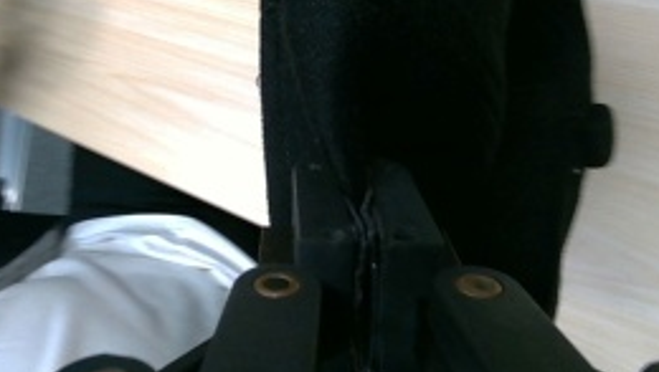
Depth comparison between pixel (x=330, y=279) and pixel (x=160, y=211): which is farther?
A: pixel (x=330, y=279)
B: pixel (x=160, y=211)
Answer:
B
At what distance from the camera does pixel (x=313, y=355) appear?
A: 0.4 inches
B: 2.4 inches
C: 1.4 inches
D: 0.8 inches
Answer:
B
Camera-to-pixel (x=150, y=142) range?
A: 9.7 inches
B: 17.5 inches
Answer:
B
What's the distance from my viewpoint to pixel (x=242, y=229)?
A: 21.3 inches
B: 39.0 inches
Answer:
A
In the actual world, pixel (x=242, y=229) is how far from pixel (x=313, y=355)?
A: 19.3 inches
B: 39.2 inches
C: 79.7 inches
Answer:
A
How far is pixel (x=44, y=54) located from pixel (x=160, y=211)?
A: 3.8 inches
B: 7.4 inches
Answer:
B
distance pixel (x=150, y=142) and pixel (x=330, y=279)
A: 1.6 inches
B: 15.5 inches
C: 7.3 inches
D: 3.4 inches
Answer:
B
